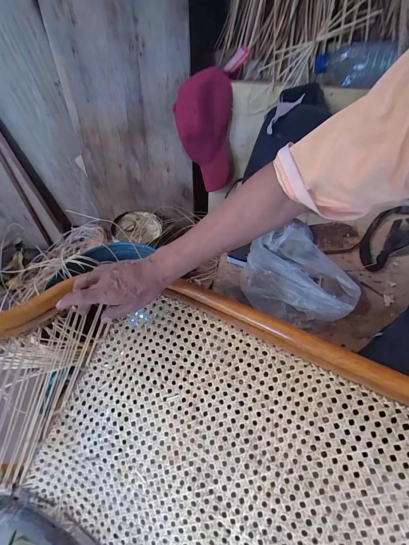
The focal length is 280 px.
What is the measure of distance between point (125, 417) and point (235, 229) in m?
0.32

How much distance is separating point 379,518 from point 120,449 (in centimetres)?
33.8

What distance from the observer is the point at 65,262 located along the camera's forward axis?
62.3 cm

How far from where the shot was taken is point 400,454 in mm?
333

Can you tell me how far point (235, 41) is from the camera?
2.506 feet

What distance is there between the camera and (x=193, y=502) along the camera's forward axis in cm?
36.9

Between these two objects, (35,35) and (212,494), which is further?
(35,35)

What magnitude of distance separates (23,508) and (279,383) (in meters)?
0.42

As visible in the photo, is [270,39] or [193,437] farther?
[270,39]

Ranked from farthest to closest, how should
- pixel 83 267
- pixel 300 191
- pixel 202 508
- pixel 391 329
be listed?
1. pixel 83 267
2. pixel 391 329
3. pixel 202 508
4. pixel 300 191

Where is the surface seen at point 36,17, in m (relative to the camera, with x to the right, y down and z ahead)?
(-0.422, -0.638, 0.717)

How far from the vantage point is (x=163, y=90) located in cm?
76.4

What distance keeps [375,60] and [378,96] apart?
18.71 inches

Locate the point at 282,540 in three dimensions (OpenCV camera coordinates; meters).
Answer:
(0.096, 0.329, 0.337)

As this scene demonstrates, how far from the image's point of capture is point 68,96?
2.725ft

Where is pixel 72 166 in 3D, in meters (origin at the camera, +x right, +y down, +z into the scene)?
(-0.476, -0.380, 1.018)

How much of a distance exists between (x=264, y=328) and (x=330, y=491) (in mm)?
212

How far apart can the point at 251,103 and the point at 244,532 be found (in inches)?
30.85

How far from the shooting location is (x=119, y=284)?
0.39m

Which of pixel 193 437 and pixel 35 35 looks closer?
pixel 193 437

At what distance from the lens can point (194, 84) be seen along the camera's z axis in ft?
2.21

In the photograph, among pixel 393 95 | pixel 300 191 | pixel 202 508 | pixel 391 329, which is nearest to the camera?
pixel 393 95

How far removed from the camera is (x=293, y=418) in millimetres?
372
